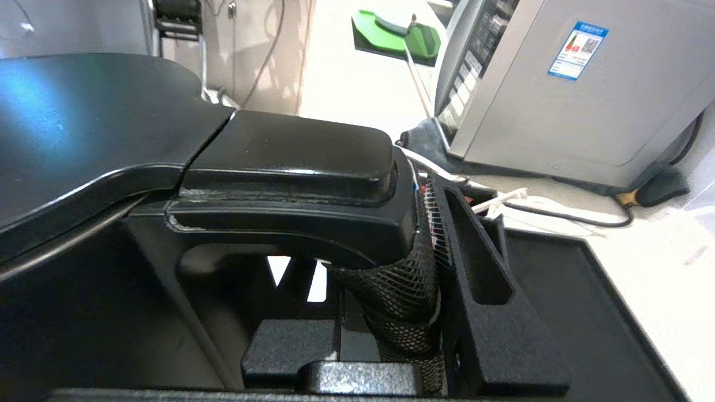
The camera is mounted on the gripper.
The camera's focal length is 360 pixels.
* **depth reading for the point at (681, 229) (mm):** 553
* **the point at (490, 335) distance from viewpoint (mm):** 69
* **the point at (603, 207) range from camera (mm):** 602
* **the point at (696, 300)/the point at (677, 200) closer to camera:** point at (696, 300)
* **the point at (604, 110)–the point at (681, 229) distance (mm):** 230
